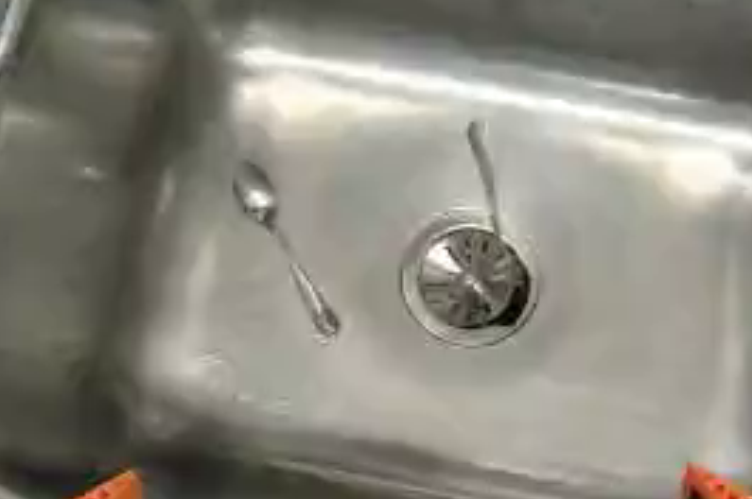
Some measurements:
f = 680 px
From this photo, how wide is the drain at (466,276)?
Roughly 0.109 meters
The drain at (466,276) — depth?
Roughly 0.554 meters
